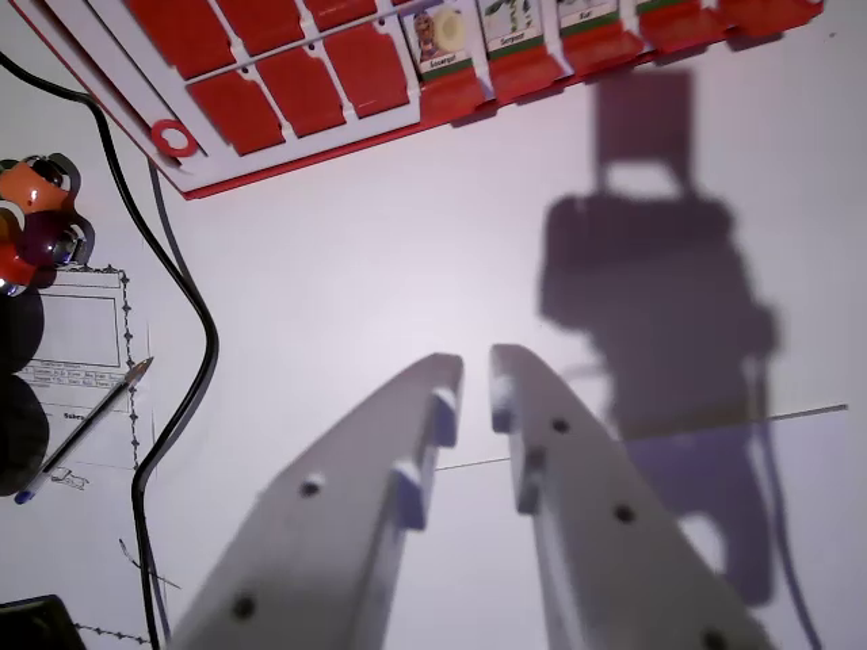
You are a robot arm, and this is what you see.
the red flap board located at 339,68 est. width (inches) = 1
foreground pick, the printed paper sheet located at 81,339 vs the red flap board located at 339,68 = red flap board
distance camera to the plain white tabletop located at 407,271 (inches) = 10
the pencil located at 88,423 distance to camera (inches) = 11
